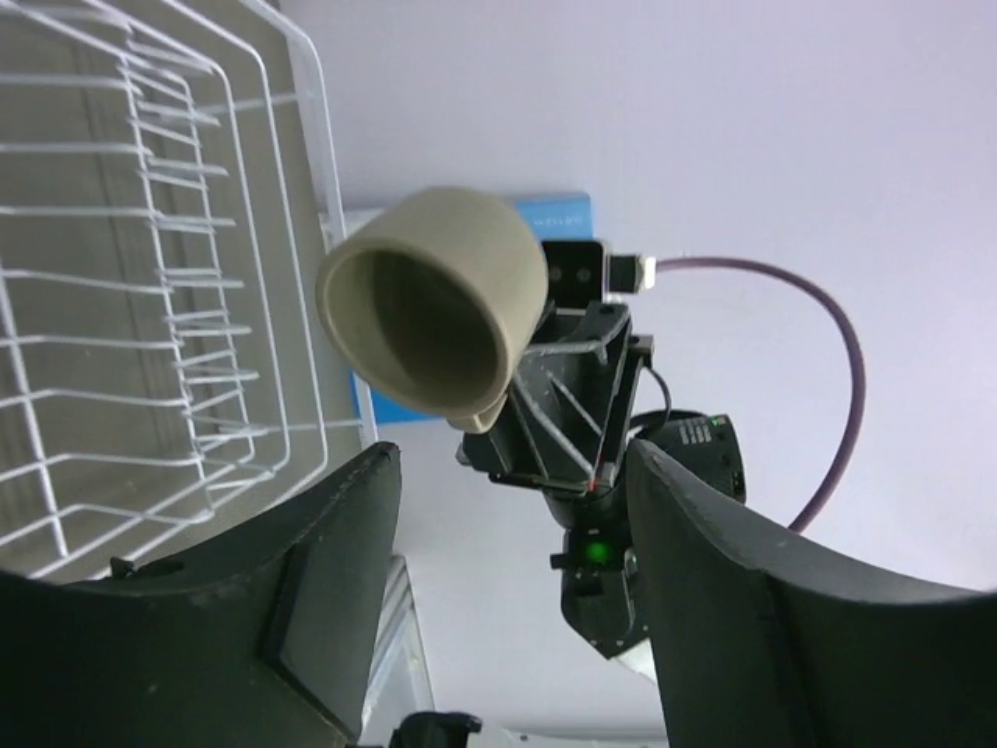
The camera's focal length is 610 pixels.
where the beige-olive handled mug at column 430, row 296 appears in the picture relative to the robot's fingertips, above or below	above
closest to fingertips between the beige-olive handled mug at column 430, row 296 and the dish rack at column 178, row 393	the beige-olive handled mug
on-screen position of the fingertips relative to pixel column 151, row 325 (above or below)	below
